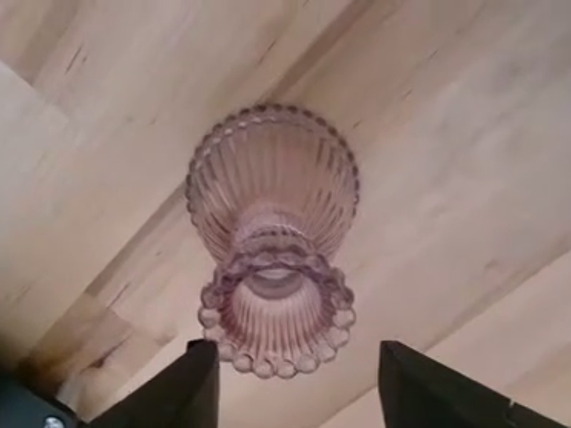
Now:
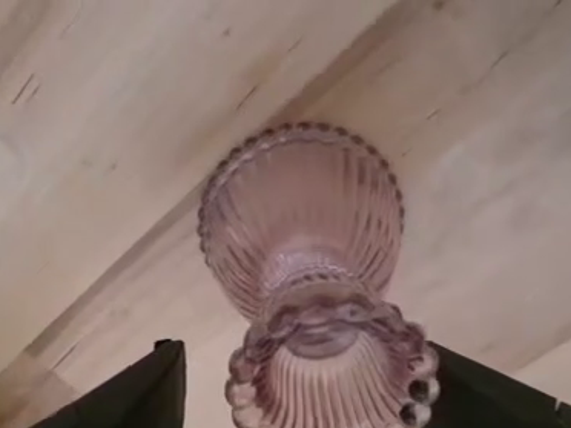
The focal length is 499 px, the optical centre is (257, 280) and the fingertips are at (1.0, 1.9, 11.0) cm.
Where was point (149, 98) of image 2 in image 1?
[181, 59]
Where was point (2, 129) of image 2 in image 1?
[56, 95]
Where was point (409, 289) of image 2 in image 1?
[416, 215]
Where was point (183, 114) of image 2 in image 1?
[210, 71]
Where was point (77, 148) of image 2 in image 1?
[121, 107]
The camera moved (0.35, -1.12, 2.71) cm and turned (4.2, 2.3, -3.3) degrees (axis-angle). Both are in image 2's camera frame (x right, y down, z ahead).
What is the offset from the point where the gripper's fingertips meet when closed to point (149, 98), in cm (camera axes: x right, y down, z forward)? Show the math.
Match in image 1: (181, 59)
Lens distortion: small
Corrected for the turn = (181, 59) rotated by (-4.2, -2.3, 3.3) degrees = (174, 96)
Disparity in x = 174 - 149 = 25 px
Pixels from centre = 174 - 257 = -83 px
Depth = (focal length * move right - pixels from centre * move ahead) / disparity = (499 * 0.35 - (-83) * 2.71) / 25 = (174.65 - (-224.93)) / 25 = 399.58 / 25 = 16.0 cm
Right of the camera = (x - centre x) * depth / focal length = (149 - 257) * 16.0 / 499 = -3.5 cm
Down from the camera = (y - centre y) * depth / focal length = (98 - 280) * 16.0 / 499 = -5.8 cm
Offset = (right, down, depth) - fingertips = (-3.5, -5.8, 16.0) - (1.0, 1.9, 11.0) = (-4.5, -7.7, 5.0) cm
Would the fingertips close on that exact spot? no
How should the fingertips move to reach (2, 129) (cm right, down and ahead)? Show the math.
Match in image 1: (56, 95)
Lens distortion: small
Corrected for the turn = (56, 95) rotated by (-4.2, -2.3, 3.3) degrees = (48, 121)
Disparity in x = 48 - 2 = 46 px
Pixels from centre = 48 - 257 = -209 px
Depth = (focal length * move right - pixels from centre * move ahead) / disparity = (499 * 0.35 - (-209) * 2.71) / 46 = (174.65 - (-566.39)) / 46 = 741.04 / 46 = 16.1 cm
Right of the camera = (x - centre x) * depth / focal length = (2 - 257) * 16.1 / 499 = -8.2 cm
Down from the camera = (y - centre y) * depth / focal length = (129 - 280) * 16.1 / 499 = -4.9 cm
Offset = (right, down, depth) - fingertips = (-8.2, -4.9, 16.1) - (1.0, 1.9, 11.0) = (-9.2, -6.8, 5.1) cm
Would the fingertips close on that exact spot? no
